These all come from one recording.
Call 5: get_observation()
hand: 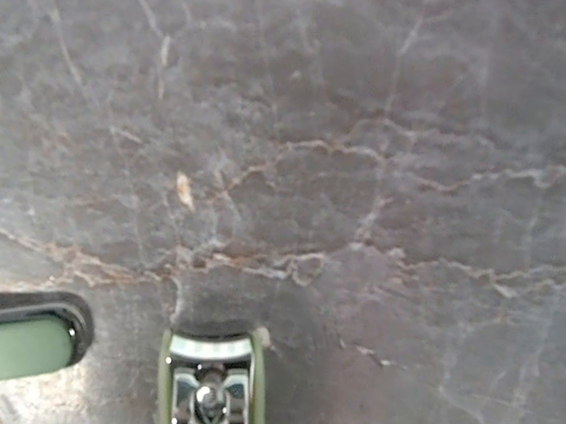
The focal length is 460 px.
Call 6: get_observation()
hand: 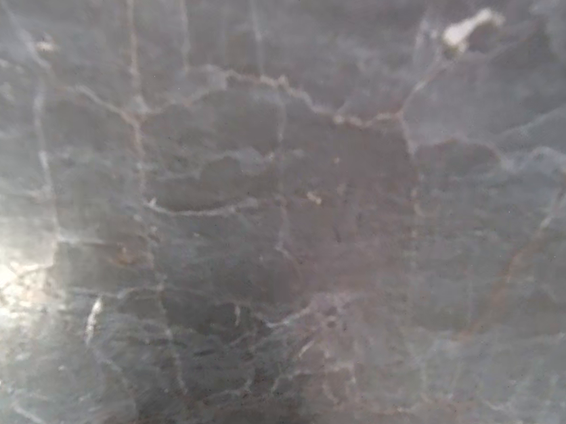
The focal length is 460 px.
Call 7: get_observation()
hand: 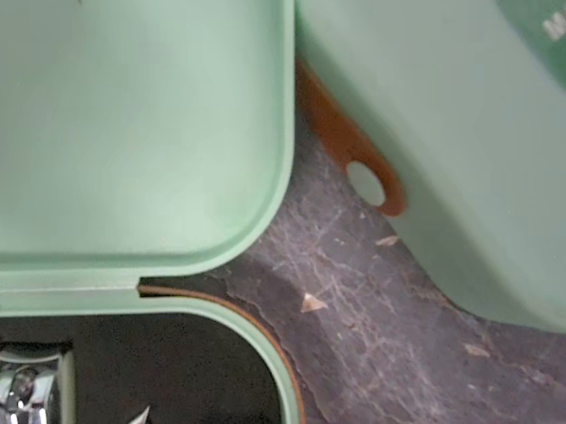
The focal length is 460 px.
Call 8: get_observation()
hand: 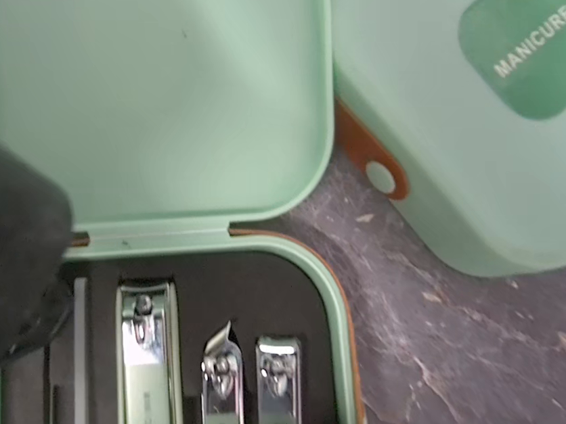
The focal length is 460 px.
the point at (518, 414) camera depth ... 15.8 cm.
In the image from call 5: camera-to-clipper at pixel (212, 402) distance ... 8.0 cm.
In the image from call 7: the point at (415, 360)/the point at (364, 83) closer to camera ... The point at (364, 83).
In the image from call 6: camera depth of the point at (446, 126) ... 8.1 cm.
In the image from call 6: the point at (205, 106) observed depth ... 7.1 cm.
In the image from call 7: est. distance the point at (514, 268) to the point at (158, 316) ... 7.4 cm.
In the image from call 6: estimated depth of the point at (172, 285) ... 7.8 cm.
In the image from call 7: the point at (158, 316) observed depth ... 9.9 cm.
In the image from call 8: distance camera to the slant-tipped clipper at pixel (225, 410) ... 13.1 cm.
